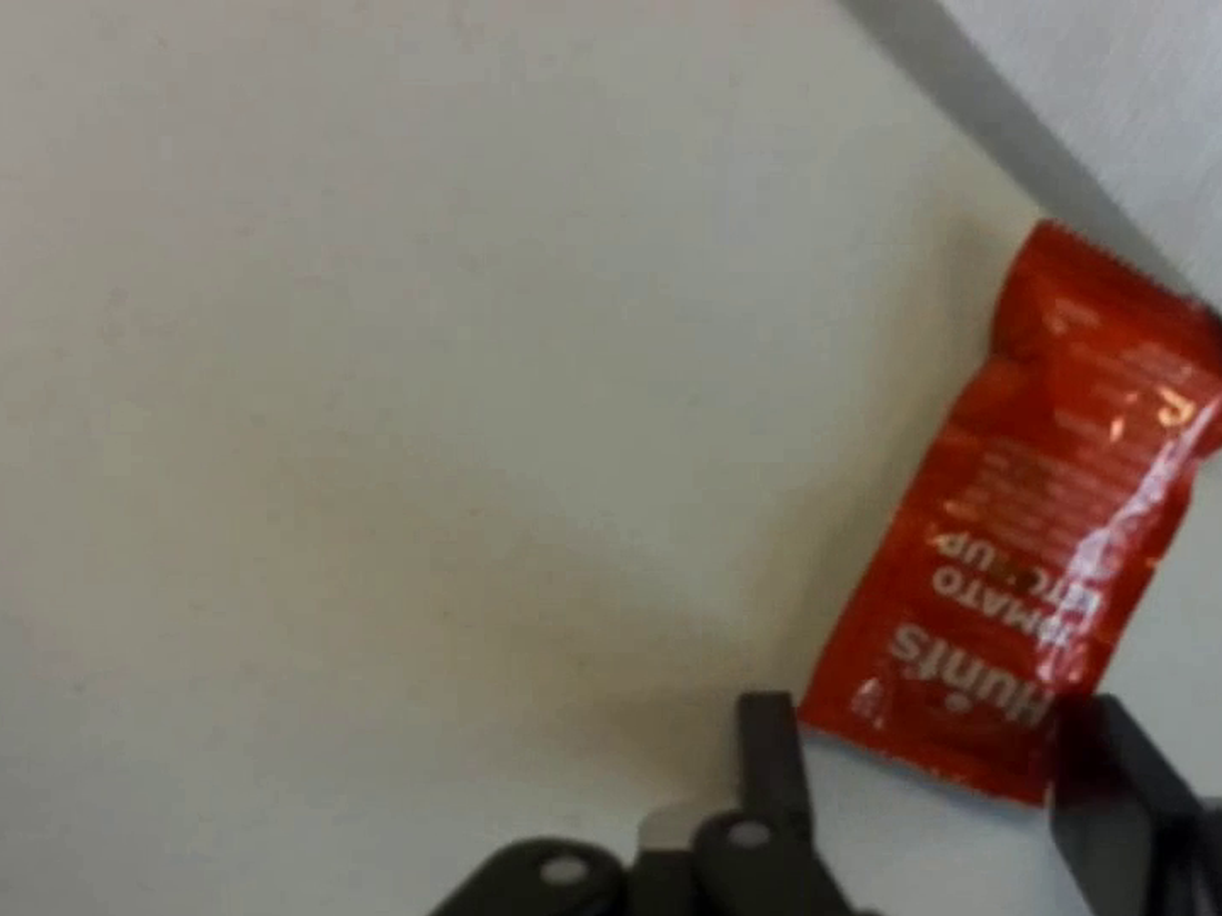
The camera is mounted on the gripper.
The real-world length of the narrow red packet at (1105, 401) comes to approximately 6.7cm.
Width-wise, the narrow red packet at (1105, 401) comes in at 3.3cm.
